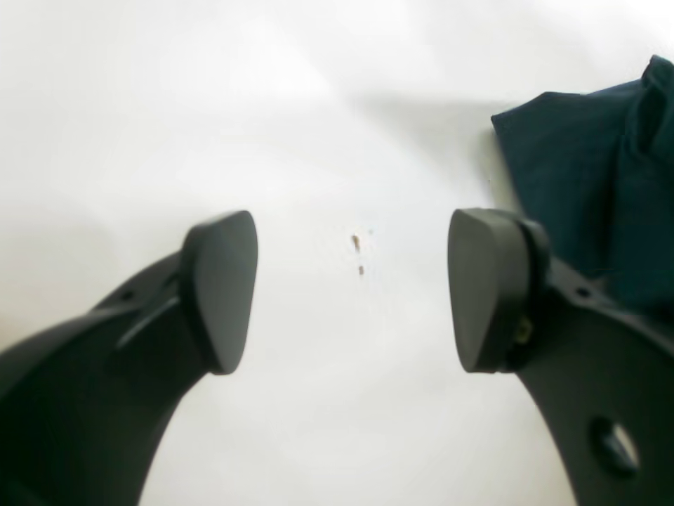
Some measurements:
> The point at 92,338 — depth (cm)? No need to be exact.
~6 centimetres.
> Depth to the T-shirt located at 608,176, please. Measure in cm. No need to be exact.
~25 centimetres.
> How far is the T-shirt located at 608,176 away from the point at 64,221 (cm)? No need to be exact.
~34 centimetres.
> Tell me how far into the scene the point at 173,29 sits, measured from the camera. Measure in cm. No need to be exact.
~25 centimetres.
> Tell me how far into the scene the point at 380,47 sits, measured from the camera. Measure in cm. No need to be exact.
~26 centimetres.
